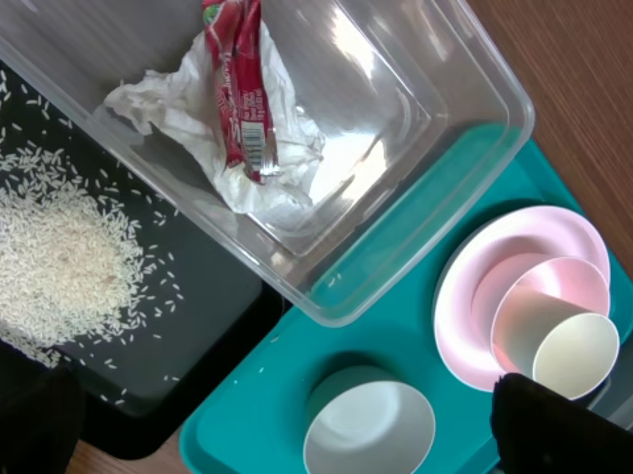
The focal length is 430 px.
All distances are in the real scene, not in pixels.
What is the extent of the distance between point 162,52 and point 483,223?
0.984ft

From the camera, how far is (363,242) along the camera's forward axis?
35.3 centimetres

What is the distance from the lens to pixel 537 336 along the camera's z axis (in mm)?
343

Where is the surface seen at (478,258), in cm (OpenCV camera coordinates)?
(14.3, 1.9, 38.9)

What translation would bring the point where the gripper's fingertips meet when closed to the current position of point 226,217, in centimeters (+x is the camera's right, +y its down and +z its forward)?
(-5.8, -4.8, 20.7)

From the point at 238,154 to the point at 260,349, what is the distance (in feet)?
0.605

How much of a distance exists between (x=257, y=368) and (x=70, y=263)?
17.6cm

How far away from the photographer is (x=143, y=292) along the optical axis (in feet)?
1.082

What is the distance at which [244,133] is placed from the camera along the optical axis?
0.275m

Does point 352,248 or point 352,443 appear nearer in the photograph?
point 352,248

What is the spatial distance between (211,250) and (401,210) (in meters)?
0.156

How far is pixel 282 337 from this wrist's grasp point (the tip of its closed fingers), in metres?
0.284

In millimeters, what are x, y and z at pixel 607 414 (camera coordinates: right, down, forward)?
(290, 178, 442)

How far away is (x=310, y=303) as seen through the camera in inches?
10.49

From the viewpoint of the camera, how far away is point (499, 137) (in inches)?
11.21

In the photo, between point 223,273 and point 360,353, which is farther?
point 360,353

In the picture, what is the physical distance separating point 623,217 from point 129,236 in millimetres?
461

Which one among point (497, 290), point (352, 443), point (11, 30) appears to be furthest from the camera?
point (352, 443)

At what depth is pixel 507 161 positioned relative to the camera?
0.269 meters

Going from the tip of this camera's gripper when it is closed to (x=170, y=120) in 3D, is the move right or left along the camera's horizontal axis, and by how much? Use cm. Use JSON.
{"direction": "left", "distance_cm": 7.9}

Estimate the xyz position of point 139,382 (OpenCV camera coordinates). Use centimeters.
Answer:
(-15.0, 12.3, 35.1)

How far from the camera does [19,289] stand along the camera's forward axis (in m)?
0.303

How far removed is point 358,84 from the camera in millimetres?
329

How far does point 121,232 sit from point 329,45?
207 mm

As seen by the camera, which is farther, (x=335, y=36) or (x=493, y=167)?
(x=335, y=36)

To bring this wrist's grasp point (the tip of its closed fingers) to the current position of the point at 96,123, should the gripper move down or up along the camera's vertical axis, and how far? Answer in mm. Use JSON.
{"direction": "up", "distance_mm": 92}

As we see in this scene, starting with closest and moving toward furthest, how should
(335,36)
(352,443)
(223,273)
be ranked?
(335,36) < (223,273) < (352,443)
